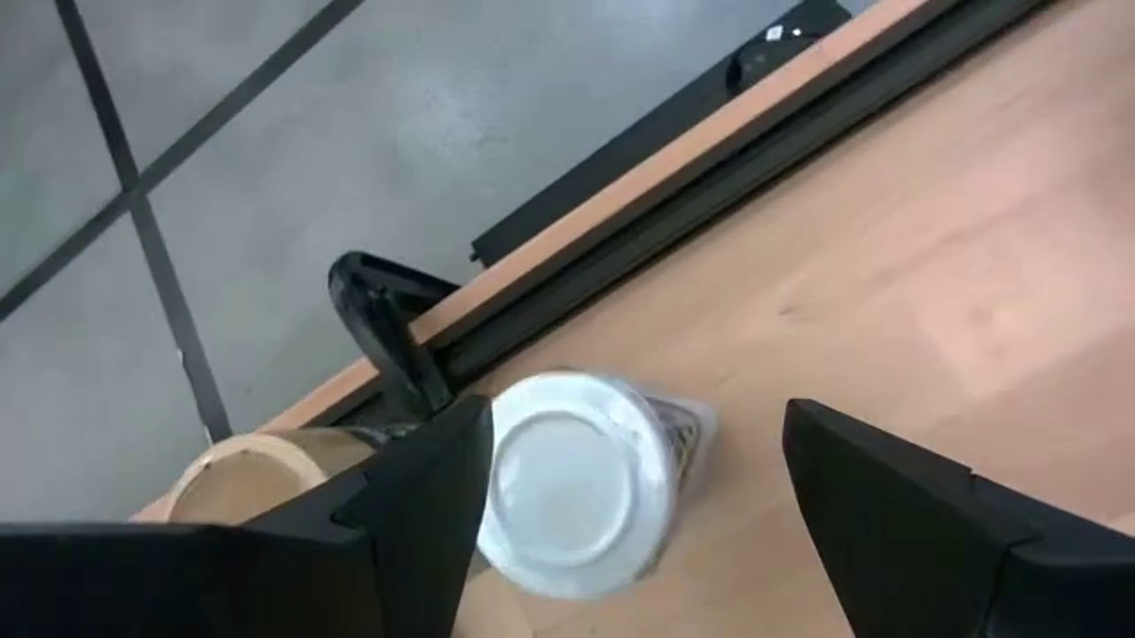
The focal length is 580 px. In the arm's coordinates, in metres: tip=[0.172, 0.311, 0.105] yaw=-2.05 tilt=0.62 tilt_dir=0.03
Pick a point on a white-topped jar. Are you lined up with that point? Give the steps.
White-topped jar: at (571, 479)
Going straight down, the gripper lands at: (631, 425)
Offset right in the image ~ -0.012 m
Offset up in the image ~ -0.011 m
Image right, in the arm's axes = (cos(yaw), sin(yaw)) = (cos(-2.05), sin(-2.05)) = (-0.461, -0.887)
Image up, in the arm's axes = (-sin(yaw), cos(yaw)) = (0.887, -0.461)
Move = offset right * image right + offset up * image up = -0.012 * (-0.461, -0.887) + (-0.011) * (0.887, -0.461) = (-0.004, 0.016) m
New position = tip + move = (0.172, 0.311) + (-0.004, 0.016) = (0.168, 0.327) m
Length of the move = sqrt((-0.004)**2 + 0.016**2) = 0.016 m
Lined up (within 0.02 m)? 0.016 < 0.02, so yes
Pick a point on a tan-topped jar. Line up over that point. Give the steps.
Tan-topped jar: at (240, 477)
Going straight down, the gripper lands at: (631, 425)
Offset right in the image ~ -0.094 m
Offset up in the image ~ -0.012 m
Image right, in the arm's axes = (cos(yaw), sin(yaw)) = (cos(-2.05), sin(-2.05)) = (-0.461, -0.887)
Image up, in the arm's axes = (-sin(yaw), cos(yaw)) = (0.887, -0.461)
Move = offset right * image right + offset up * image up = -0.094 * (-0.461, -0.887) + (-0.012) * (0.887, -0.461) = (0.033, 0.089) m
New position = tip + move = (0.172, 0.311) + (0.033, 0.089) = (0.205, 0.400) m
Length of the move = sqrt(0.033**2 + 0.089**2) = 0.095 m
Lined up before moving (within 0.02 m)? 0.095 >= 0.02, so no
